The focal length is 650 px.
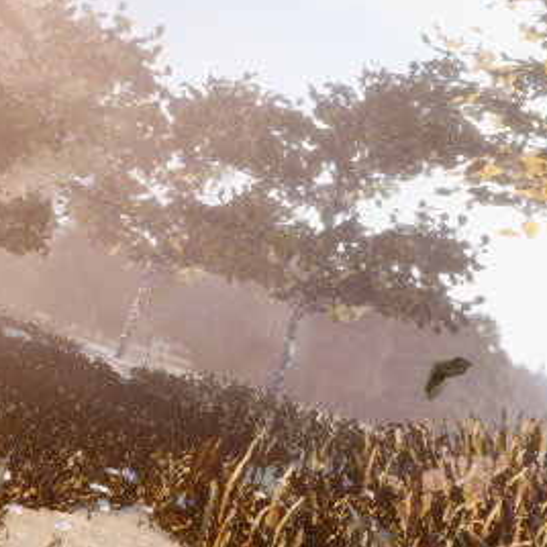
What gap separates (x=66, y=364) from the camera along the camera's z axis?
20.5m

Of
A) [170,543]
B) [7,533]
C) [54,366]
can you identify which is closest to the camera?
[7,533]

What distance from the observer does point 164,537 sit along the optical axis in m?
8.71

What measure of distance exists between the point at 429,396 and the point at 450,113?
37498 mm

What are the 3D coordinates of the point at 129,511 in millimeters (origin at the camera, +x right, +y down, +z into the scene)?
(-2127, 3356, 9372)

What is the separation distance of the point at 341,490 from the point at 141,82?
29.8 meters

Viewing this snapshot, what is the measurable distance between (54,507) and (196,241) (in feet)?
99.9

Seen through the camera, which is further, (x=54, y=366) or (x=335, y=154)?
(x=335, y=154)

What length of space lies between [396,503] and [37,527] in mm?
8122

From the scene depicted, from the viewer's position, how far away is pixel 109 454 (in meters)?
10.7

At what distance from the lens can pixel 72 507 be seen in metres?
8.60

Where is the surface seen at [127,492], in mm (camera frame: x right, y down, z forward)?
(-2237, 3215, 9706)

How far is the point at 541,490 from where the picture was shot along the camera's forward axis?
13767 millimetres

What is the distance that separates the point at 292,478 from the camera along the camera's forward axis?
14.0 metres

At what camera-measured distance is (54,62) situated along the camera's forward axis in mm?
33917

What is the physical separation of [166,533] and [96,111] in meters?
30.2

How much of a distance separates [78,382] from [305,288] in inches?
677

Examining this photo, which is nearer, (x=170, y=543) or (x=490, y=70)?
(x=170, y=543)

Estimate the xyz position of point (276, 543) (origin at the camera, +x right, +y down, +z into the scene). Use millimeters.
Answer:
(-69, 3485, 8983)

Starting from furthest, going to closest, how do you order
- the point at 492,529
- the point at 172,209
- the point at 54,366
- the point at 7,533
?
the point at 172,209 → the point at 54,366 → the point at 492,529 → the point at 7,533

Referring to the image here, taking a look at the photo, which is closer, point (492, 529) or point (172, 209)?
point (492, 529)

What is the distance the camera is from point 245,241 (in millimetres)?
35465

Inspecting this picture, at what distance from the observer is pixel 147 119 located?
42.4 m
